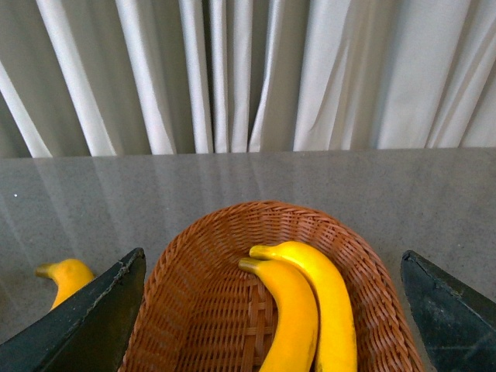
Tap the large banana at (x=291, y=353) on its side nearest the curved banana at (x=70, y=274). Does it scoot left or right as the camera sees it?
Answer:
right
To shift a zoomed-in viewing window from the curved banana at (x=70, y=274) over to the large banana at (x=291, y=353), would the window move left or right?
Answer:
right
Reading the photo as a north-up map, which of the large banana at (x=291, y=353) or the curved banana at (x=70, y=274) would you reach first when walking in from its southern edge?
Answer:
the large banana
